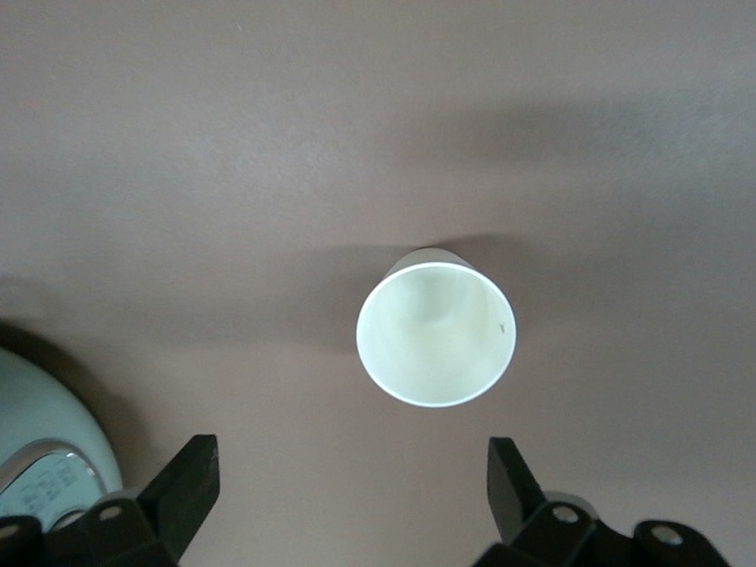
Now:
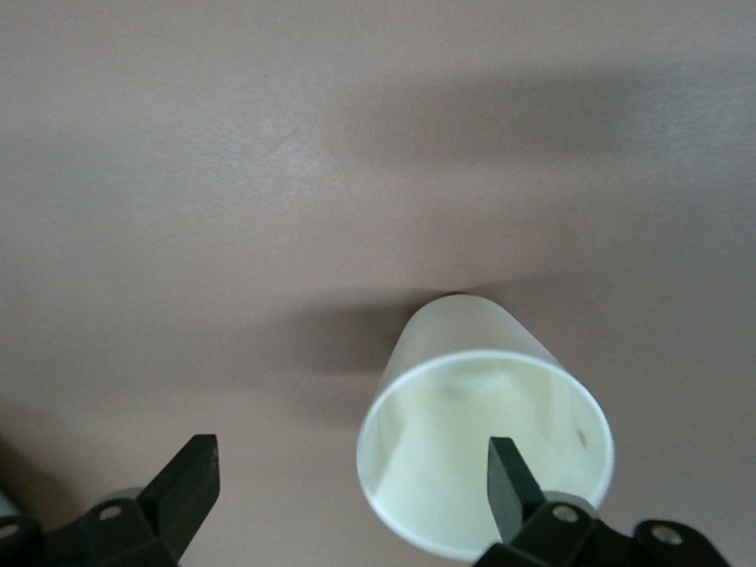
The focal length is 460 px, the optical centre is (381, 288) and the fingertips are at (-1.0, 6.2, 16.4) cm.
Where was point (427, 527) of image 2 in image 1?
[403, 391]
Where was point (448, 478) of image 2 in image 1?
[418, 368]
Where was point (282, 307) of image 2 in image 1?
[300, 261]
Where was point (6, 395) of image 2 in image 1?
[91, 333]
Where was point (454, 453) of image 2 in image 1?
[423, 355]
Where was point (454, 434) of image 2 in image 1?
[424, 345]
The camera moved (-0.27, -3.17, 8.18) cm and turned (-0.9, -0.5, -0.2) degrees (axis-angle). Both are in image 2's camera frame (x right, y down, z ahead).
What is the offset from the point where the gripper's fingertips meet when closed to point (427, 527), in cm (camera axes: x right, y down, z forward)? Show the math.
Match in image 1: (403, 391)
Lens distortion: small
Corrected for the turn = (403, 391) rotated by (0.9, 0.5, 0.2) degrees = (407, 384)
Parallax in y = 384 - 527 = -143 px
Pixels from centre = 384 - 288 = 96 px
Depth = (focal length * move down - pixels from centre * move ahead) / parallax = (460 * (-3.17) - 96 * 8.18) / (-143) = (-1458.2 - 785.28) / (-143) = -2243.48 / (-143) = 15.7 cm
Right of the camera = (x - centre x) * depth / focal length = (427 - 381) * 15.7 / 460 = 1.6 cm
Down from the camera = (y - centre y) * depth / focal length = (527 - 288) * 15.7 / 460 = 8.2 cm
Offset = (right, down, depth) - fingertips = (1.6, 8.2, 15.7) - (-1.0, 6.2, 16.4) = (2.6, 2.0, -0.7) cm
Between the fingers? no
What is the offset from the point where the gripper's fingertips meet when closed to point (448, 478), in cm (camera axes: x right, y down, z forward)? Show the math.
Match in image 1: (418, 368)
Lens distortion: small
Corrected for the turn = (418, 368) rotated by (0.9, 0.5, 0.2) degrees = (422, 361)
Parallax in y = 361 - 478 = -117 px
Pixels from centre = 361 - 288 = 73 px
Depth = (focal length * move down - pixels from centre * move ahead) / parallax = (460 * (-3.17) - 73 * 8.18) / (-117) = (-1458.2 - 597.14) / (-117) = -2055.34 / (-117) = 17.6 cm
Right of the camera = (x - centre x) * depth / focal length = (448 - 381) * 17.6 / 460 = 2.6 cm
Down from the camera = (y - centre y) * depth / focal length = (478 - 288) * 17.6 / 460 = 7.3 cm
Offset = (right, down, depth) - fingertips = (2.6, 7.3, 17.6) - (-1.0, 6.2, 16.4) = (3.6, 1.1, 1.2) cm
Between the fingers? maybe
